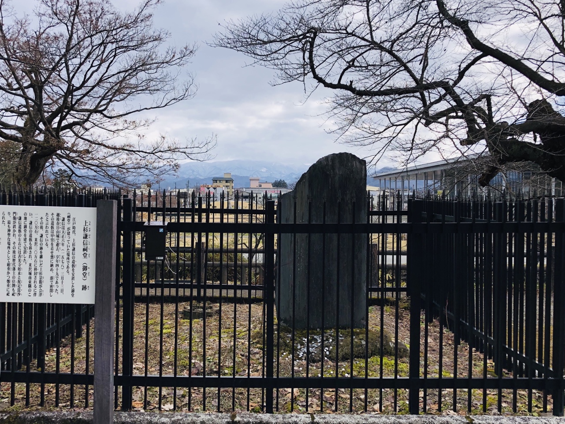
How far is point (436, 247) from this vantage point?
5.88 meters

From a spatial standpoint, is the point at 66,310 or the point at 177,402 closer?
the point at 177,402

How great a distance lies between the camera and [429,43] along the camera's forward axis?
10937mm

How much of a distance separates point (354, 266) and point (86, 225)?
3.59 m

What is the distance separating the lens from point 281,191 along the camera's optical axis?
28.3 feet

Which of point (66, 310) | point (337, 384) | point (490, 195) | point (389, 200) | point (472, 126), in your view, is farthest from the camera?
point (472, 126)

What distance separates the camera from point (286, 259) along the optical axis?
647 centimetres

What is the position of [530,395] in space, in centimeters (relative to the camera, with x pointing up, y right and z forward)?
(-152, 206, 377)

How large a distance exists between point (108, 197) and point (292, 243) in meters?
2.30

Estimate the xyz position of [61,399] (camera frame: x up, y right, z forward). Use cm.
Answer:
(-175, -206, 400)

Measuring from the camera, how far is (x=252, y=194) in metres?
6.23

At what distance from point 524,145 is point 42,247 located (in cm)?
1187

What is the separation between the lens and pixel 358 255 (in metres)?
5.97

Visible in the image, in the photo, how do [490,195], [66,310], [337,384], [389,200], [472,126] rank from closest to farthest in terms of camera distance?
[337,384], [490,195], [66,310], [389,200], [472,126]

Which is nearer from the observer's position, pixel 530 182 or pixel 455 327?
pixel 455 327

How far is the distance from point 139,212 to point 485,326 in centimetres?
684

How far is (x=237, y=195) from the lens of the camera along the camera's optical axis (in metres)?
5.28

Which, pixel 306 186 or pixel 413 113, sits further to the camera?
pixel 413 113

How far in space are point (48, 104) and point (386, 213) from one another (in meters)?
9.83

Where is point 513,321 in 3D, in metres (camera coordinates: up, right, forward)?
(-1.14, 2.40, 4.71)

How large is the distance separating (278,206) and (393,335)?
238 cm

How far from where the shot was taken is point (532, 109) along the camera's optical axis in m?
10.4

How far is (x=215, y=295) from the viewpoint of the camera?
27.6ft
